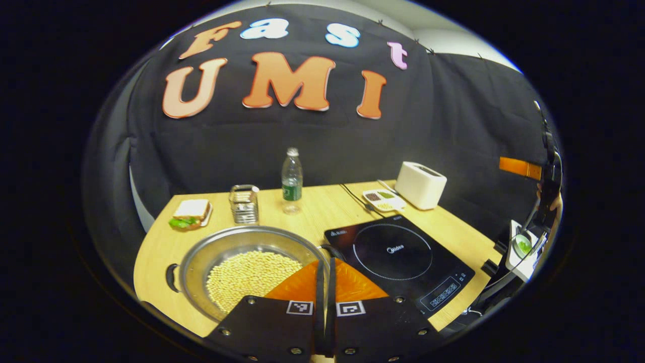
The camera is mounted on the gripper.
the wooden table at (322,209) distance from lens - 53.0 cm
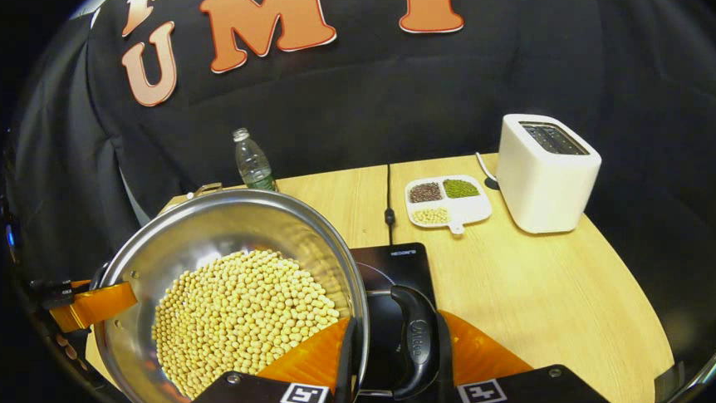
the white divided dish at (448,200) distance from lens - 46.0 cm
